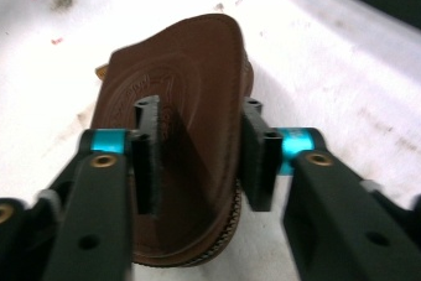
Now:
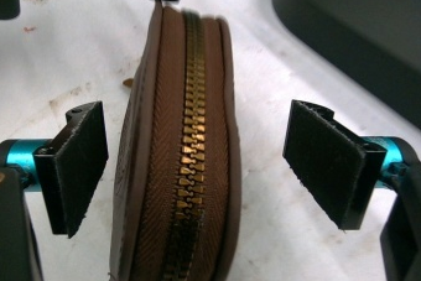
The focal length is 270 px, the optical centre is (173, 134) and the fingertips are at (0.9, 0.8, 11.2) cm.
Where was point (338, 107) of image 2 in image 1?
out of view
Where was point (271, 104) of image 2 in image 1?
[329, 91]
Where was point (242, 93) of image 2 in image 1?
[289, 81]
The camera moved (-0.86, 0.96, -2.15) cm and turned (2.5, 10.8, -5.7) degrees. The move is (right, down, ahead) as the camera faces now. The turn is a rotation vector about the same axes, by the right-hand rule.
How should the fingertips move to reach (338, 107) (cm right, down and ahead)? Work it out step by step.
In image 1: out of view, so can't triangulate
Estimated depth ≈ 15.4 cm
Right of the camera = (x - centre x) · depth / focal length = (338 - 173) · 15.4 / 270 = 9.4 cm
Down from the camera = (y - centre y) · depth / focal length = (107 - 134) · 15.4 / 270 = -1.5 cm
From the fingertips = (right, down, depth) - fingertips = (9.4, -1.5, 15.4) - (0.9, 0.8, 11.2) = (8.5, -2.3, 4.2) cm
Would the fingertips close on that exact spot? no
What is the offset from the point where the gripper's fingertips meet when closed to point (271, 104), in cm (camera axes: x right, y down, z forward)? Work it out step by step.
In image 1: (329, 91)
Lens distortion: small
Corrected for the turn = (329, 91) rotated by (-2.5, -10.8, 5.7) degrees = (269, 118)
Disparity in y = 118 - 104 = 14 px
Pixels from centre = 118 - 134 = -16 px
Depth = (focal length · move down - pixels from centre · move ahead) / disparity = (270 · 0.96 - (-16) · (-2.15)) / 14 = (259.2 - 34.4) / 14 = 224.8 / 14 = 16.1 cm
Right of the camera = (x - centre x) · depth / focal length = (271 - 173) · 16.1 / 270 = 5.8 cm
Down from the camera = (y - centre y) · depth / focal length = (104 - 134) · 16.1 / 270 = -1.8 cm
From the fingertips = (right, down, depth) - fingertips = (5.8, -1.8, 16.1) - (0.9, 0.8, 11.2) = (4.9, -2.6, 4.9) cm
Would the fingertips close on that exact spot? no
